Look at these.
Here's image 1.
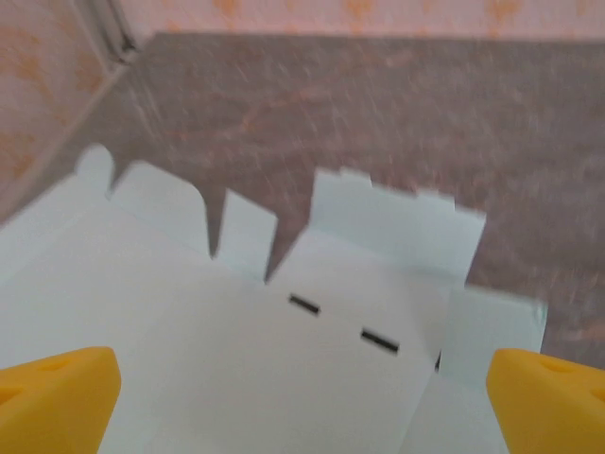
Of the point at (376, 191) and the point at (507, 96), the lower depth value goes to the point at (376, 191).
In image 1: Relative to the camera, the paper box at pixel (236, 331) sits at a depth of 0.205 m.
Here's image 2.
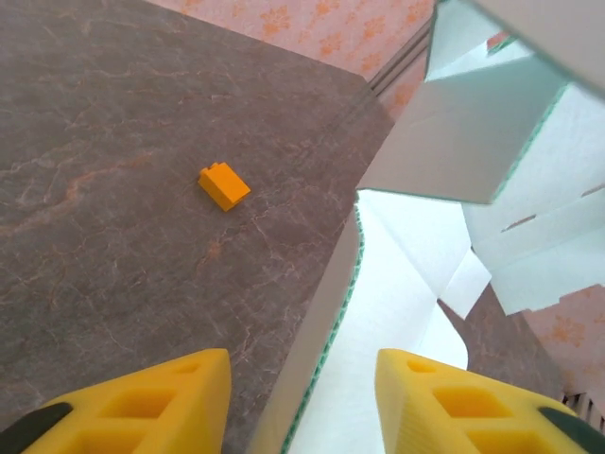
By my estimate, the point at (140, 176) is 0.311 m from the camera.
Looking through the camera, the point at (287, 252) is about 0.373 m away.
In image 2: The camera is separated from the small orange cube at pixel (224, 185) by 0.344 m.
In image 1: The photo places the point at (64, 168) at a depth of 0.294 m.
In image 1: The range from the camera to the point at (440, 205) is 0.185 m.
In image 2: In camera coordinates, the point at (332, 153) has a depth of 0.541 m.
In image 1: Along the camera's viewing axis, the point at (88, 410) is 0.082 m out.
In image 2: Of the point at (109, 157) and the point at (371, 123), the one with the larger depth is the point at (371, 123).
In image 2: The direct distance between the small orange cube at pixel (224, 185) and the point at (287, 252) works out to 0.090 m.
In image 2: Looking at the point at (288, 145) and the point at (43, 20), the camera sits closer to the point at (43, 20).
